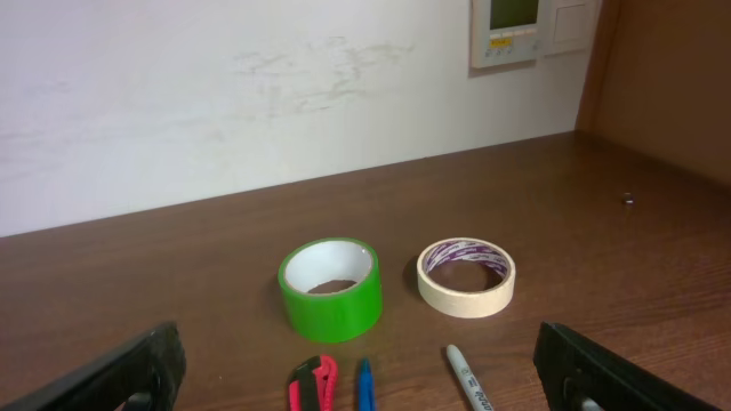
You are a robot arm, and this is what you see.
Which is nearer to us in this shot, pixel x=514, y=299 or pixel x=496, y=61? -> pixel x=514, y=299
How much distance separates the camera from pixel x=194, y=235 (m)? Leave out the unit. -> 0.509
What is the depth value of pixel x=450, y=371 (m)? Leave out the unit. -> 0.283
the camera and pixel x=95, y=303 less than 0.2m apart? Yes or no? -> no
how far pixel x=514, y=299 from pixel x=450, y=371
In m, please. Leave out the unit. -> 0.101
